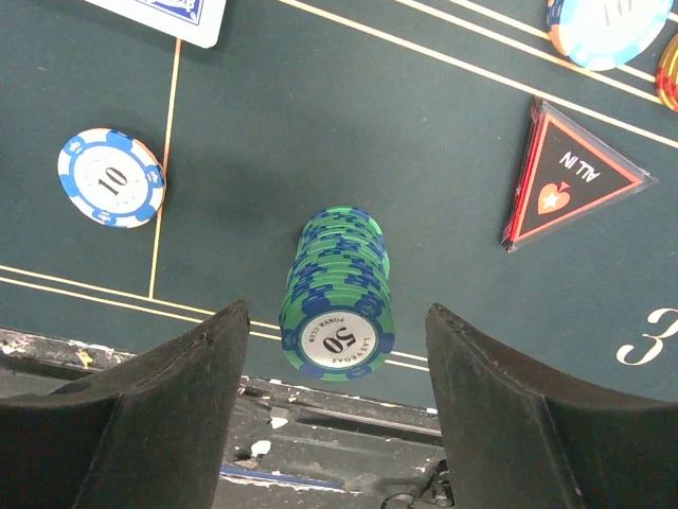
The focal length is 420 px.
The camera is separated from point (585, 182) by 182 mm.
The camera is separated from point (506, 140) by 179 mm.
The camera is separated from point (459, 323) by 121 mm.
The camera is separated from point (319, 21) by 153 mm.
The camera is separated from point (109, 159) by 159 mm.
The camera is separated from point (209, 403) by 106 mm.
